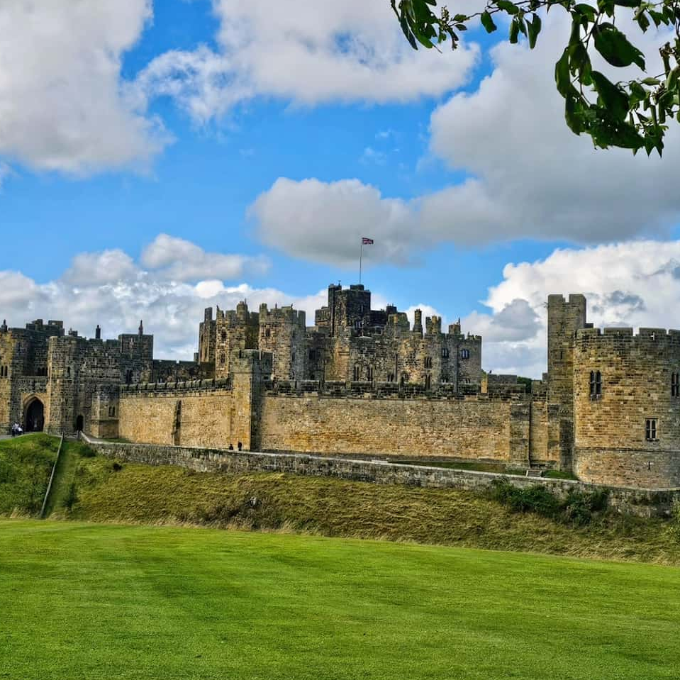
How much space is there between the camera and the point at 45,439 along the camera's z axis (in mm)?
57083

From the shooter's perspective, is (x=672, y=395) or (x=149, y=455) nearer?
(x=672, y=395)

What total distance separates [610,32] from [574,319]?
39.3 m

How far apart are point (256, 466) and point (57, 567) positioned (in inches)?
1063

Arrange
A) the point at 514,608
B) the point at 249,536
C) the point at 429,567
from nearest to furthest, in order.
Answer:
the point at 514,608
the point at 429,567
the point at 249,536

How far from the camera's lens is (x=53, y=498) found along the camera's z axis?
4357cm

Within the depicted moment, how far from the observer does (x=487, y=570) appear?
19190mm

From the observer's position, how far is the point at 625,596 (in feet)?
53.4

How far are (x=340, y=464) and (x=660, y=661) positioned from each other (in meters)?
30.8

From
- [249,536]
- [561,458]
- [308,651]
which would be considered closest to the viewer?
[308,651]

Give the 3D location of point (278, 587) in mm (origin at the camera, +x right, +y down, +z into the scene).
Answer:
(-985, 3947, 15635)

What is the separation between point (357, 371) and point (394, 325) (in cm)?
577

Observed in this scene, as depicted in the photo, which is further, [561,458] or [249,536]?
[561,458]

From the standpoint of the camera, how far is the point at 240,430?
5260cm

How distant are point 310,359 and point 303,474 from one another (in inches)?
1261

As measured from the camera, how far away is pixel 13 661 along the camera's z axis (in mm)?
9832

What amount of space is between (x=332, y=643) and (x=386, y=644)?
63cm

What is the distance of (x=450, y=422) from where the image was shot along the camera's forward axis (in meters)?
48.5

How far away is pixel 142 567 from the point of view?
17582mm

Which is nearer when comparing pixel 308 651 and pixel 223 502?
pixel 308 651

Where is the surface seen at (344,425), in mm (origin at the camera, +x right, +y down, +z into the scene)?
(260, 4490, 51054)

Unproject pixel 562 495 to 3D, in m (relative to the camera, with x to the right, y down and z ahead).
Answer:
(7.99, 5.57, 35.09)

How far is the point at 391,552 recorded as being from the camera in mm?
22508
